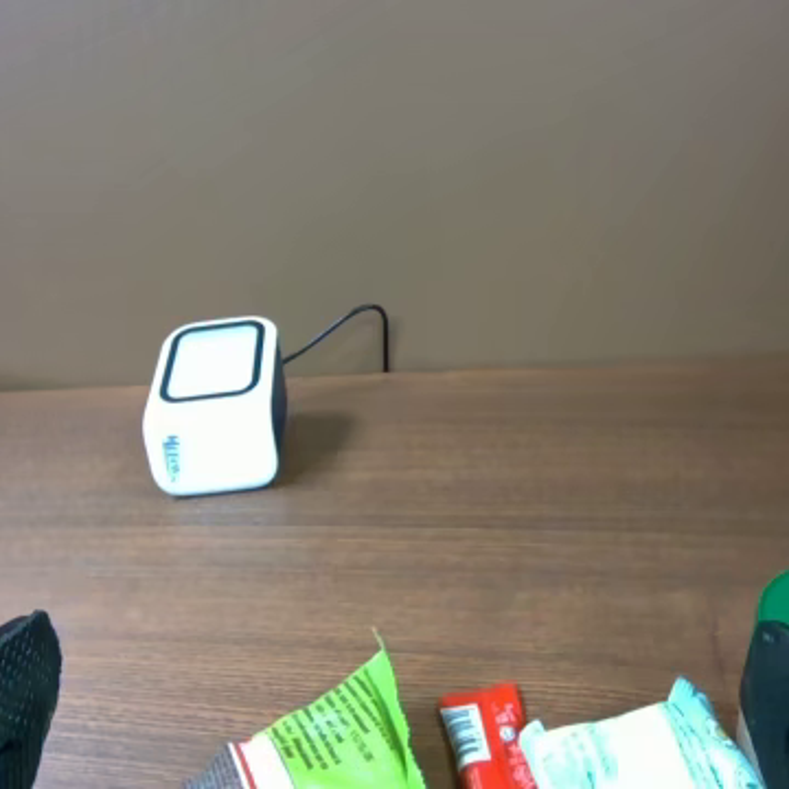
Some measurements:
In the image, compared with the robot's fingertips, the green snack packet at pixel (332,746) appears lower.
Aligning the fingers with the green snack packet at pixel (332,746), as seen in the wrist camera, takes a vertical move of 0.160 metres down.
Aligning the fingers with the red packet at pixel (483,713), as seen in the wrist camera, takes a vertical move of 0.178 metres down.
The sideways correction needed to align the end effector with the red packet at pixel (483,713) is 0.034 metres to the right.
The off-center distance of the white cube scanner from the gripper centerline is 0.128 metres to the left.
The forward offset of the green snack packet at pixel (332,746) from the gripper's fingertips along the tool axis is 0.115 metres.
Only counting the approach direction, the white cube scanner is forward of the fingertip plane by 0.363 metres.
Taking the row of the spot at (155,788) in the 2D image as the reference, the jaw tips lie above it.
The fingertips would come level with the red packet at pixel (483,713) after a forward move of 0.146 metres.
